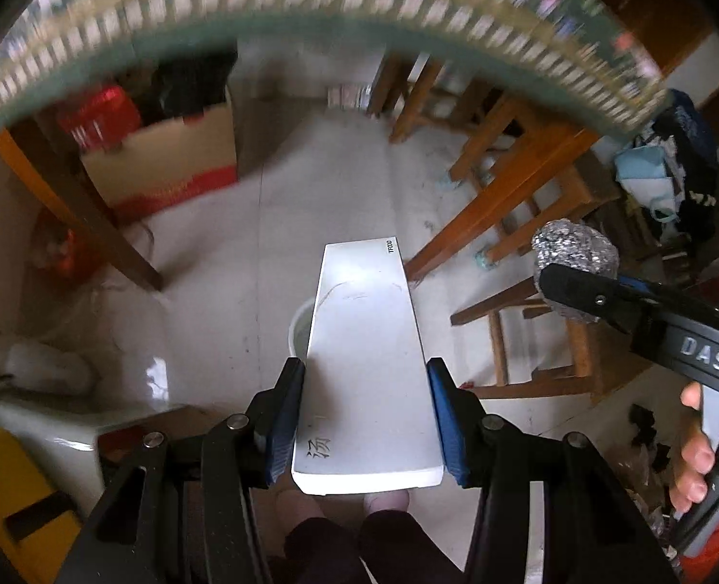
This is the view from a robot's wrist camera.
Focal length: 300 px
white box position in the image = (366, 366)
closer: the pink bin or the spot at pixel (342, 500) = No pink bin visible.
